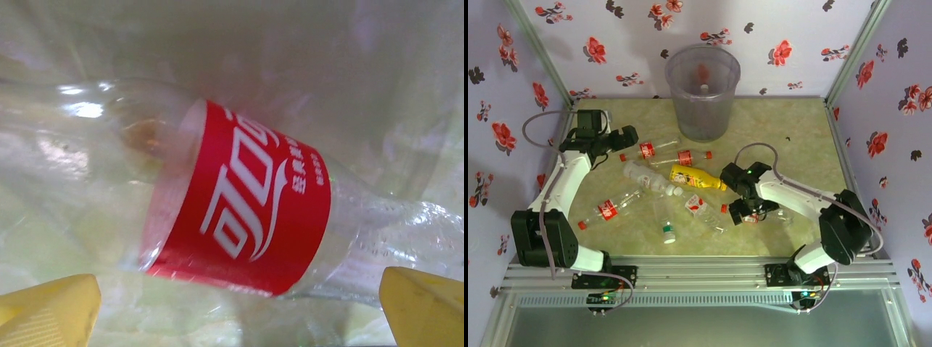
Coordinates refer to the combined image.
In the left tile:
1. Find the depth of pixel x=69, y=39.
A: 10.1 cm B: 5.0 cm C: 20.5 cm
A
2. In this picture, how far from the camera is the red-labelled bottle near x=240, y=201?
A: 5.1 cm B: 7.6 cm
B
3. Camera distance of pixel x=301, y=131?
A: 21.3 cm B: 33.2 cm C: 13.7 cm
C
